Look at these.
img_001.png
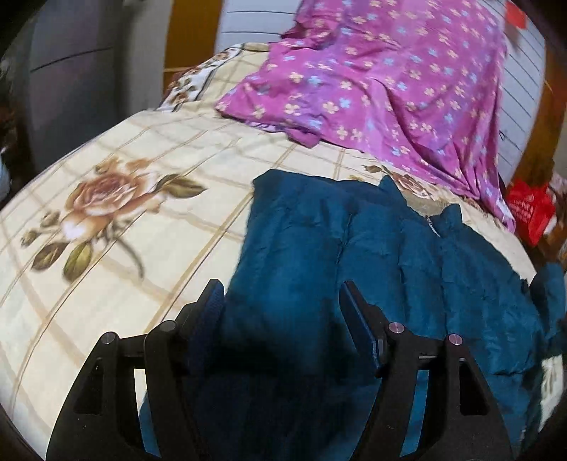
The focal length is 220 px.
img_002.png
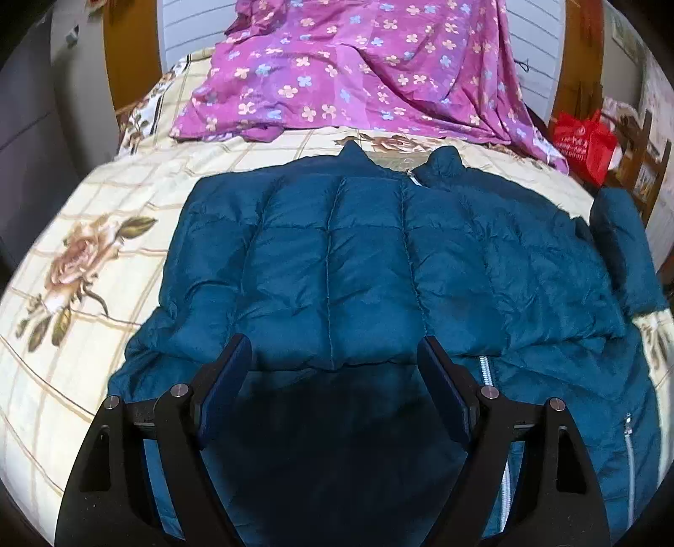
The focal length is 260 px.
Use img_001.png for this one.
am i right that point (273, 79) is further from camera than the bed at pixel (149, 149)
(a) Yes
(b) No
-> (a) Yes
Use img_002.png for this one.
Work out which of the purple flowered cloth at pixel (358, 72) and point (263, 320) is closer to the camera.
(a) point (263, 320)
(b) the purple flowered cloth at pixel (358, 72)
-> (a) point (263, 320)
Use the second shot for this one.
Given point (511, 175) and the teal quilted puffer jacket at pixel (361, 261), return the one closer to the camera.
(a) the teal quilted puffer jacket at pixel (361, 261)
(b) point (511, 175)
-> (a) the teal quilted puffer jacket at pixel (361, 261)
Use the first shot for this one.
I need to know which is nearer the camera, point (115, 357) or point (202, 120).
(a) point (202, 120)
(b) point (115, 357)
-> (b) point (115, 357)
